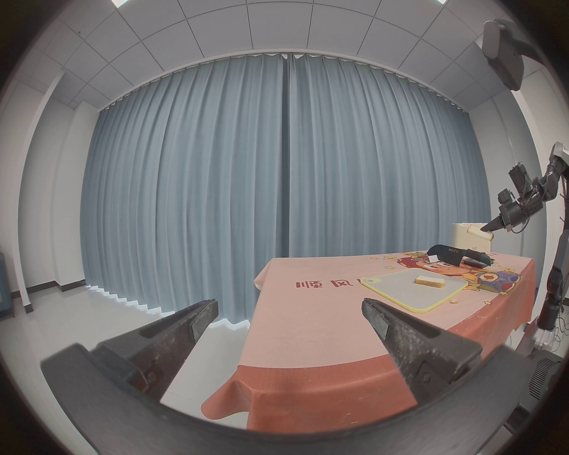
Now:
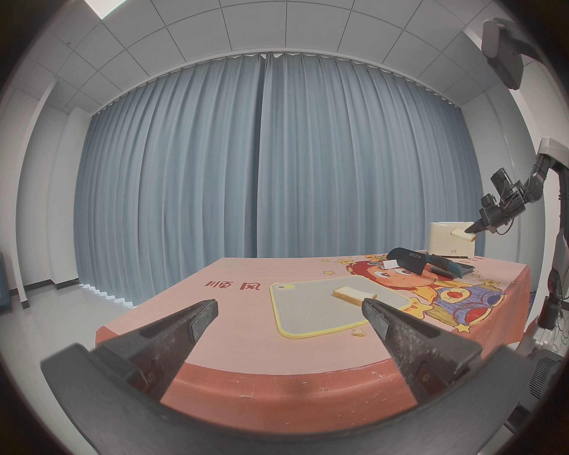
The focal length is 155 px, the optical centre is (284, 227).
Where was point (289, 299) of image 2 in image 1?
[388, 289]
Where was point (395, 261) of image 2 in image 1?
[435, 256]
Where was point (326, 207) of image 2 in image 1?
[354, 207]
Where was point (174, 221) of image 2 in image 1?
[197, 221]
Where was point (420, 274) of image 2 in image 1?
[458, 265]
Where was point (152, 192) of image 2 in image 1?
[172, 190]
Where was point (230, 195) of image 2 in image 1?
[260, 195]
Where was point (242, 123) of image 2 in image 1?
[270, 122]
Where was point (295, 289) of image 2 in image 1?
[382, 281]
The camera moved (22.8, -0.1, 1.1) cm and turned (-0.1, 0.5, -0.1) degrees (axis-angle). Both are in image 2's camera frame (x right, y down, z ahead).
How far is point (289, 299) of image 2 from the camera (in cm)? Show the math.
In image 1: (388, 289)
Lens distortion: too large to triangulate
Estimated depth ≈ 29.5 cm
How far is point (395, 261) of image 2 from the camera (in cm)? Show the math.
In image 1: (435, 256)
Lens distortion: too large to triangulate
Estimated depth ≈ 45.8 cm
